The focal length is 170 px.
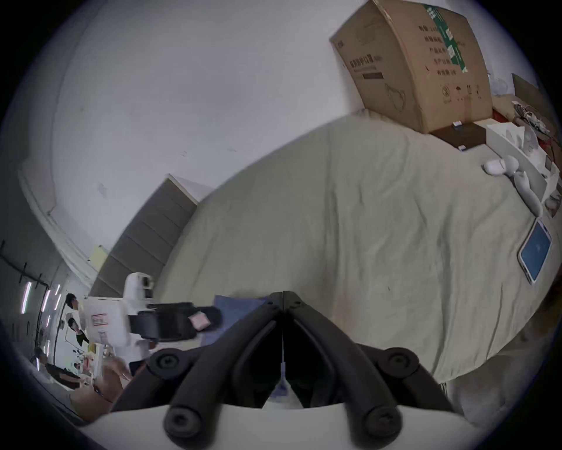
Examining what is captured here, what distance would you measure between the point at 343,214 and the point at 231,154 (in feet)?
3.26

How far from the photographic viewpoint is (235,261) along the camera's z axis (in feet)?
1.58

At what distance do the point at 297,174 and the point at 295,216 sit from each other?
23.7cm

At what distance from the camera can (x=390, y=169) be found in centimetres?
37.0

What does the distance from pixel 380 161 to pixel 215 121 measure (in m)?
1.01

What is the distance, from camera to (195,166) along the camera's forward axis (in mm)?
1146

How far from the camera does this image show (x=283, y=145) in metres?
1.02

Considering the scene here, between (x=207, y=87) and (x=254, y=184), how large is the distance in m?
0.74

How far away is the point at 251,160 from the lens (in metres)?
1.11

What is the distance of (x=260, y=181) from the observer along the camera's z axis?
793 millimetres

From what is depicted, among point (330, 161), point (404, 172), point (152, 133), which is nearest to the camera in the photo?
point (404, 172)

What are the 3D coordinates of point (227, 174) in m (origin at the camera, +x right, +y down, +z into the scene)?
(-0.409, -0.391, 1.194)

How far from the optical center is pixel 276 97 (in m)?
0.81

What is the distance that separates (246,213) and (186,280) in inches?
14.81

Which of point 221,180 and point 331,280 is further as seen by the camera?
point 221,180

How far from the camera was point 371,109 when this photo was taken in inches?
27.99

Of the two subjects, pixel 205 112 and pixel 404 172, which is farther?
pixel 205 112

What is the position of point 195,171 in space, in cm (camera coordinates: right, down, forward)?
(-68.7, -43.0, 117.4)

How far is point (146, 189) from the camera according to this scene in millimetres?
1294

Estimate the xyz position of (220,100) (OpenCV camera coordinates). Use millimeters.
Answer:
(-383, -789, 809)

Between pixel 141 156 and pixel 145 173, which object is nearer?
pixel 141 156

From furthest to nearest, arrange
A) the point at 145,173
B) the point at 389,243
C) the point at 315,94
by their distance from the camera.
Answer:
the point at 145,173, the point at 315,94, the point at 389,243

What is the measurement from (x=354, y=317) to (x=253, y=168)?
0.98 m
